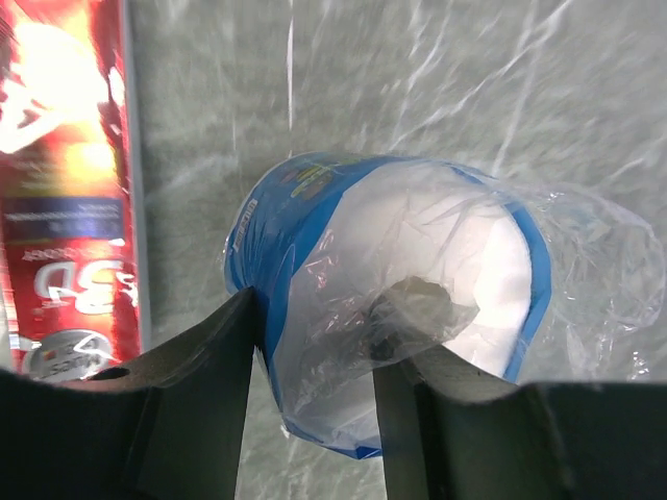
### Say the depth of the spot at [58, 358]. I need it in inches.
about 7.7 inches

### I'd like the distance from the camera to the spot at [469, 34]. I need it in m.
about 0.302 meters

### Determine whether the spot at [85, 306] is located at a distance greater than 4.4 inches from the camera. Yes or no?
yes

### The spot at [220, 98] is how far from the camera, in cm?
about 23.7 centimeters

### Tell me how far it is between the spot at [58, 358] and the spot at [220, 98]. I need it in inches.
about 6.4 inches

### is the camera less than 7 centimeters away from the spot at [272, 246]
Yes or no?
no

